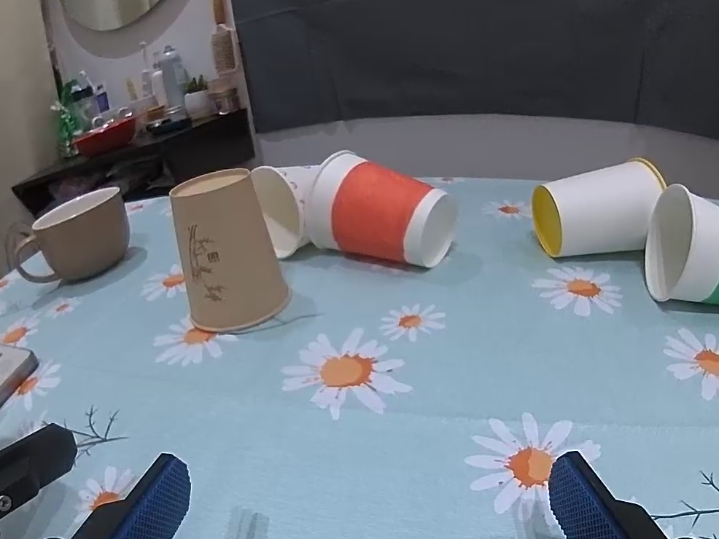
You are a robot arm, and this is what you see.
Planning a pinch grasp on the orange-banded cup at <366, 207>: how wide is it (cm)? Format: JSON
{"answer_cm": 6.1}

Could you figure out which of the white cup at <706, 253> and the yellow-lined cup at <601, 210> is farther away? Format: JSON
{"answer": "yellow-lined cup"}

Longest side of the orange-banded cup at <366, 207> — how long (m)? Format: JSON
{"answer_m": 0.105}

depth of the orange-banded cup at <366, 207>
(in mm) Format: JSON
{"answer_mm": 287}

